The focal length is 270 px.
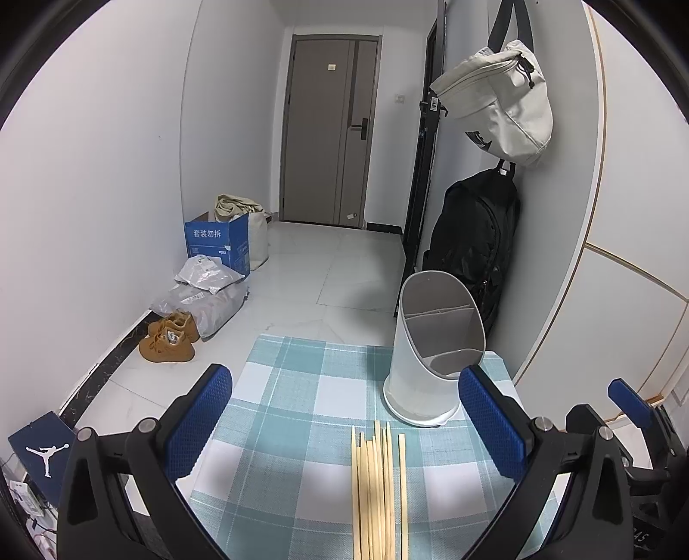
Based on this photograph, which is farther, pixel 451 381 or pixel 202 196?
pixel 202 196

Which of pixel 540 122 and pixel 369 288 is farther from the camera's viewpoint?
pixel 369 288

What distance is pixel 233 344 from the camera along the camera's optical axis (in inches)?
38.95

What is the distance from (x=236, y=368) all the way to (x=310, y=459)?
72.1 cm

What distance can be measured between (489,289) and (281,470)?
490 millimetres

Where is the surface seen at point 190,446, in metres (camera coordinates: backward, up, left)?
(-0.064, -0.049, 0.050)

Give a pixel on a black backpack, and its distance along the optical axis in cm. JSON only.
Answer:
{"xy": [474, 241], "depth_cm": 46.0}

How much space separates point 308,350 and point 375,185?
7.274 feet

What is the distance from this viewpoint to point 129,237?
79.0 centimetres

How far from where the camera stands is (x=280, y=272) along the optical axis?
62.23 inches

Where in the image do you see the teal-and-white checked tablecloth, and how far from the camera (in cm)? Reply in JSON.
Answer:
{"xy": [297, 401], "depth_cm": 33.5}

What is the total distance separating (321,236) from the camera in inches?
88.54

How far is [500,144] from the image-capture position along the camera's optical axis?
35.0cm

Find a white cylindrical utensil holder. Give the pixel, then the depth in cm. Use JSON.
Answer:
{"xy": [433, 345], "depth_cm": 30.1}

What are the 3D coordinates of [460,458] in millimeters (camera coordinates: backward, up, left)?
(-263, -206, -147)

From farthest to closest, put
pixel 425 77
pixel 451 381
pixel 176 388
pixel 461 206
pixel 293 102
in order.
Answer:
pixel 293 102
pixel 425 77
pixel 176 388
pixel 461 206
pixel 451 381

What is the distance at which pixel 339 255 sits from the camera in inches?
74.63

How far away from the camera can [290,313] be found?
48.07 inches

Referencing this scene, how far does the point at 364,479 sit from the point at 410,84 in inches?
104.30

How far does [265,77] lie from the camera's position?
1.573 m
